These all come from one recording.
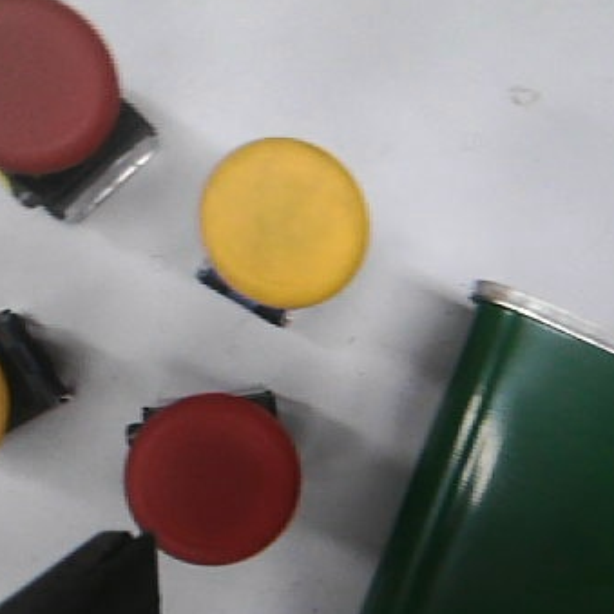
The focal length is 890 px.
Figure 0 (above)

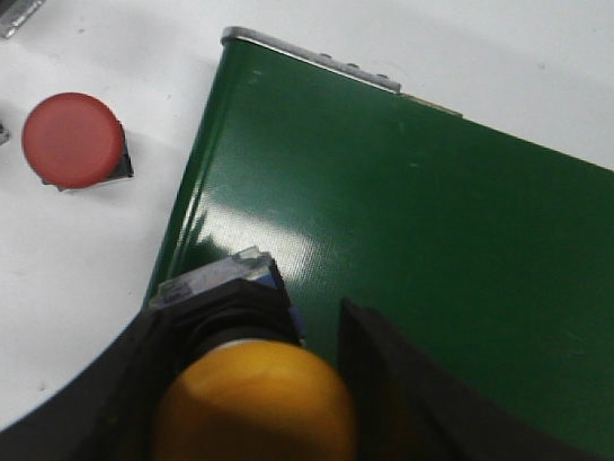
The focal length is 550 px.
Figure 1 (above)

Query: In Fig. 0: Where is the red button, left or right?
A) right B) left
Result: B)
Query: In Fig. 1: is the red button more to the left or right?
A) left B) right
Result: A)
